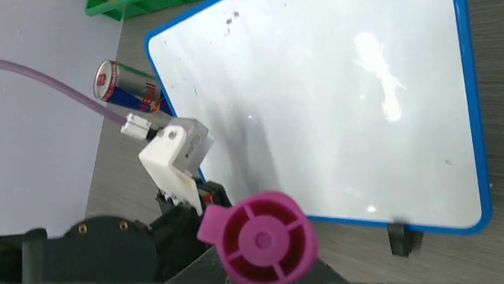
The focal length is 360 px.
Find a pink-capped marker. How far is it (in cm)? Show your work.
Location: (264, 240)
Endpoints: (224, 266), (297, 206)
Span in pixels = sqrt((297 - 224)^2 + (266 - 206)^2) = 94 px
Actual span: about 1.9 cm
Distance = focal length * actual span / span in pixels = 360 * 1.9 / 94 = 7.3 cm
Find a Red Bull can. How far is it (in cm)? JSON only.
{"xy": [120, 85], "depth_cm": 43.6}
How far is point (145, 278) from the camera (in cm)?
20.4
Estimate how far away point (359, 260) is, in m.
0.33
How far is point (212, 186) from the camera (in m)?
0.30
